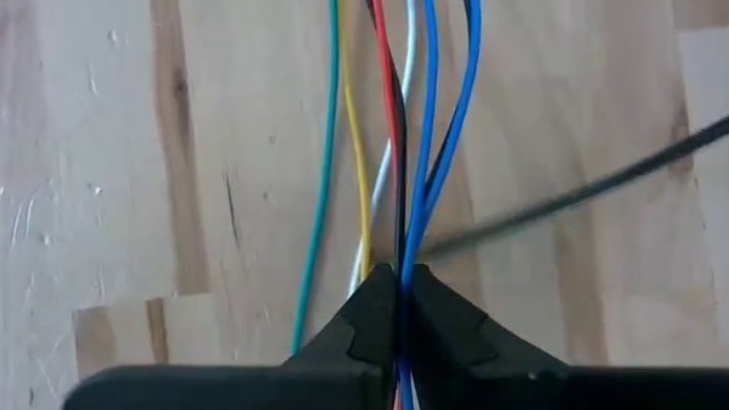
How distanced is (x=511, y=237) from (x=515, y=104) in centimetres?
4.7

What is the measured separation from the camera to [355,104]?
0.439ft

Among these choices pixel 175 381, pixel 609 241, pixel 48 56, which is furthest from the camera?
pixel 609 241

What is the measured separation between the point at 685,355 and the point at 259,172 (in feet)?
0.551

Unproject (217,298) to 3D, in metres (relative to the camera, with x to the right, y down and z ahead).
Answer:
(-0.048, 0.030, 0.126)

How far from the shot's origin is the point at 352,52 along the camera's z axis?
0.134 meters

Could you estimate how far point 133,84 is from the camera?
0.411 ft

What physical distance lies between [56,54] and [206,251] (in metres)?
0.078

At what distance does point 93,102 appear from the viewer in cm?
12.3

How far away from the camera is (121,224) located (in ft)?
0.404

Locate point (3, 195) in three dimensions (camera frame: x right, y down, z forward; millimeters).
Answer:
(-112, -3, 119)

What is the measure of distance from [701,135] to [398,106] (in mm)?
116

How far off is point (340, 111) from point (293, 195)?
0.032m

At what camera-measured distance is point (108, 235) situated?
12.3cm

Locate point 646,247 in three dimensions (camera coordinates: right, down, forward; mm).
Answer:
(104, 16, 145)

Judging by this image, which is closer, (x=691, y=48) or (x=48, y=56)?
(x=48, y=56)

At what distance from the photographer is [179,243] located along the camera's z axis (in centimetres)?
12.5

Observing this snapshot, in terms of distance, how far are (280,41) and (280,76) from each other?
0.011m

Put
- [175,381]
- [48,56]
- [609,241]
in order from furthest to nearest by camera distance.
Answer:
[609,241] > [48,56] > [175,381]

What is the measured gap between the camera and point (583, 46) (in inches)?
5.69

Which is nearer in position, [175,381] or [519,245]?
[175,381]

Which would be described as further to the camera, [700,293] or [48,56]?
[700,293]

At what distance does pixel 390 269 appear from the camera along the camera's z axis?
3.96 inches
